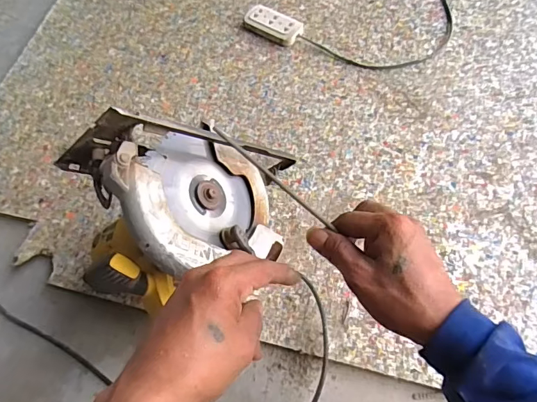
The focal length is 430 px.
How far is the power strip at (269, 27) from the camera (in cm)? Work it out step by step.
Endpoints: (248, 10), (301, 35)
Actual size ≈ 11.9 cm
Size in the image = √((301 − 248)² + (35 − 10)²) = 59 px
Depth = focal length × actual size / size in the image = 430 × 11.9 / 59 = 86.7 cm
